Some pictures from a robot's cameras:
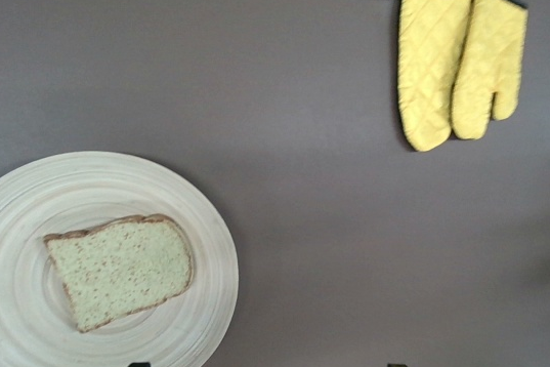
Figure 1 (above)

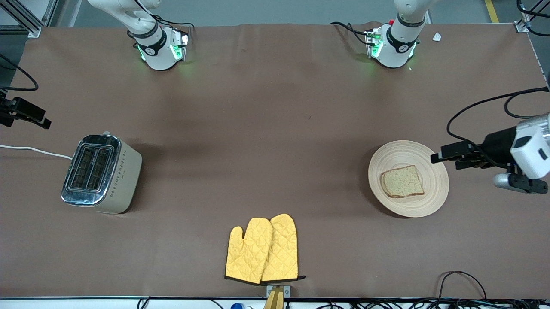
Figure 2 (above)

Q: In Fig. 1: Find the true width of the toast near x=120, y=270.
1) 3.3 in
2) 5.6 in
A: 2)
